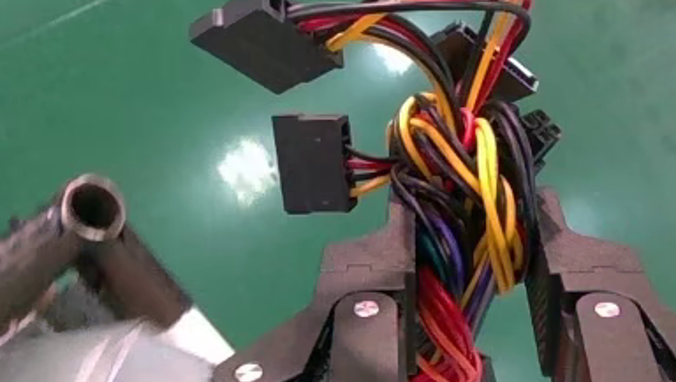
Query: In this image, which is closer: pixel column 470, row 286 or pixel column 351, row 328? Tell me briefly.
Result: Pixel column 351, row 328, I think.
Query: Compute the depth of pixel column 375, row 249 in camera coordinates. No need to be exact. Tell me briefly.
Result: 0.13 m, roughly.
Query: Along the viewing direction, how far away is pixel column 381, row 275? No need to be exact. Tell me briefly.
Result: About 0.12 m.
